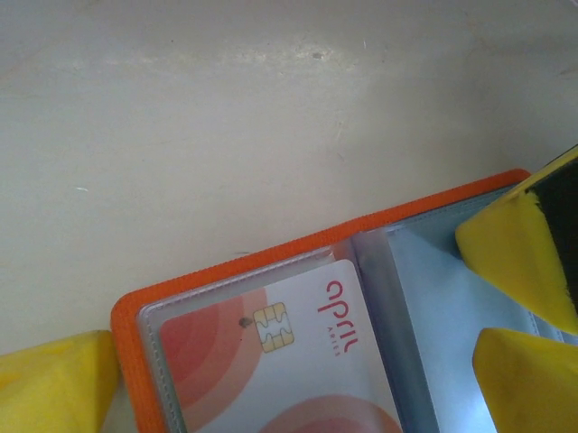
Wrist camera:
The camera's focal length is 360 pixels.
the pale credit card at column 297, row 362/the orange-red card holder at column 424, row 298 closer to jaws: The pale credit card
